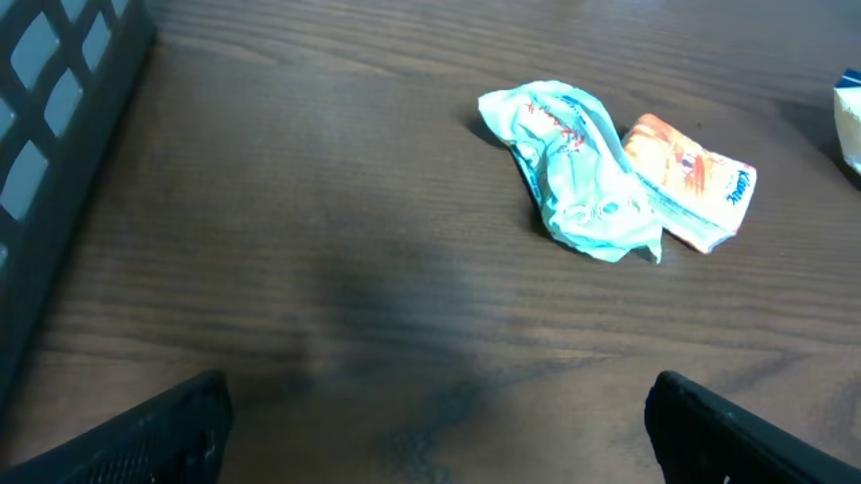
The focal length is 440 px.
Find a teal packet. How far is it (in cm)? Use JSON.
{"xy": [545, 116], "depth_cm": 22.6}
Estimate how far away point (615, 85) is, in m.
0.309
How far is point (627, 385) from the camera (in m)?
0.199
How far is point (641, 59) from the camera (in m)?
0.331
